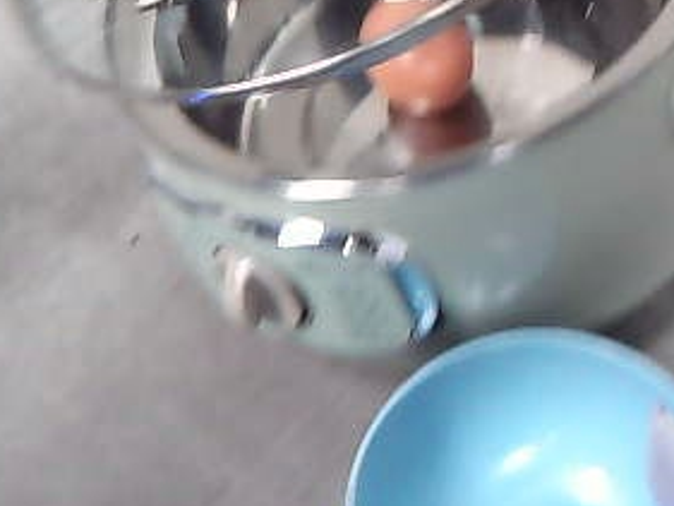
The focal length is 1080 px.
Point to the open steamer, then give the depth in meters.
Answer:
[514,229], 0.347 meters

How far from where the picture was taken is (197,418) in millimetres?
464

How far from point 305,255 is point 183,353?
0.148 metres

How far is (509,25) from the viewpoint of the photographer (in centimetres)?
49.8

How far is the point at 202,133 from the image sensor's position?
0.400 metres

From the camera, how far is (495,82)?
1.627ft

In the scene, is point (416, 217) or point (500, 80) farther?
point (500, 80)

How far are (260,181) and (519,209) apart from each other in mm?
83

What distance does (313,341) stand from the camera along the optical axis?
40.0 cm

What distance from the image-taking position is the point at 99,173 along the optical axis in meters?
0.567

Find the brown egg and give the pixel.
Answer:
[418, 58]

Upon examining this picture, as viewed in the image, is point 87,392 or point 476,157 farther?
point 87,392

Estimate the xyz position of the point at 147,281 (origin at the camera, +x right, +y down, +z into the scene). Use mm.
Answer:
(-91, 14, 516)

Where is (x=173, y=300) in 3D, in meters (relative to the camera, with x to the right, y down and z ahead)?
(-0.077, 0.023, 0.504)

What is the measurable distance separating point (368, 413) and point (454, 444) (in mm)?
56

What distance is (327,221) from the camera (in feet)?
1.136

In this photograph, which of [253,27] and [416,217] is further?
[253,27]

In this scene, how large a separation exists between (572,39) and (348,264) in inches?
7.60

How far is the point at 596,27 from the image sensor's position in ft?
1.553
